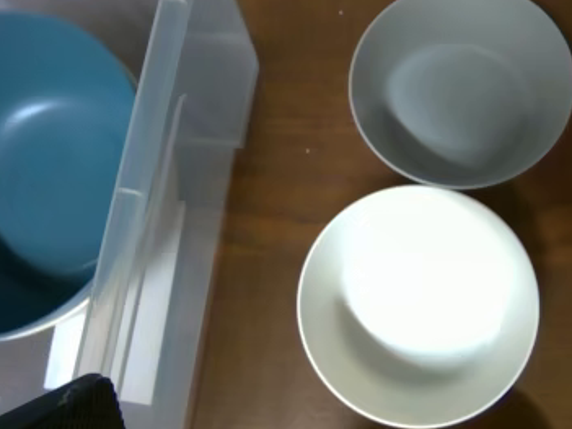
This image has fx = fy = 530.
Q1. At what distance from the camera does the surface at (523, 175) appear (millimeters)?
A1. 296 millimeters

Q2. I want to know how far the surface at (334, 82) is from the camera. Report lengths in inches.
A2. 13 inches

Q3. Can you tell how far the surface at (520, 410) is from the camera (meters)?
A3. 0.27 meters

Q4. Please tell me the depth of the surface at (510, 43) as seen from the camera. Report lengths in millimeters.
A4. 296 millimeters

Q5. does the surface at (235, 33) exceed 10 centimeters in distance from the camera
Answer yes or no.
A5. yes

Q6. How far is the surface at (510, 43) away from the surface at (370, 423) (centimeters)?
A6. 23 centimeters

